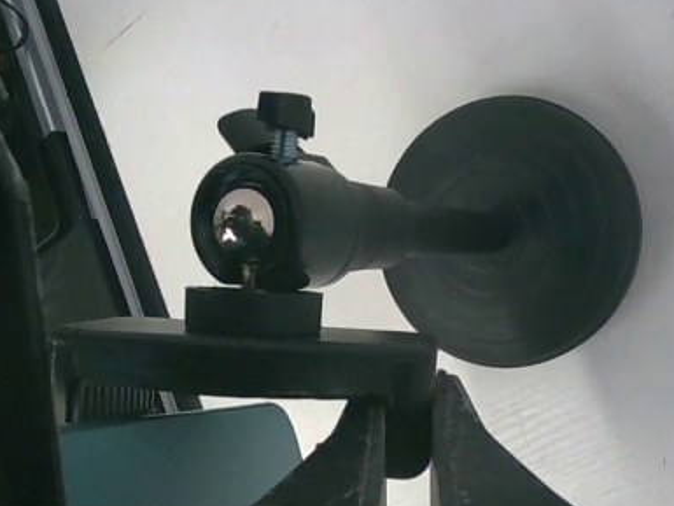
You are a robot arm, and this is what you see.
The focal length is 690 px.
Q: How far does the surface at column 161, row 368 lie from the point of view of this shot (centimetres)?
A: Around 13.1cm
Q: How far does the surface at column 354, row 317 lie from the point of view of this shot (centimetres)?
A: Around 33.8cm
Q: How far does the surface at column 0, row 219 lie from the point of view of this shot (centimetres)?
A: Around 8.5cm
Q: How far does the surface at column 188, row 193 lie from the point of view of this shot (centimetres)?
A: Around 40.4cm
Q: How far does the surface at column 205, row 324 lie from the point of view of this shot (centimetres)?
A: Around 13.8cm
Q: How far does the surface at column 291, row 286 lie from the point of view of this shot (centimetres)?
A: Around 14.4cm
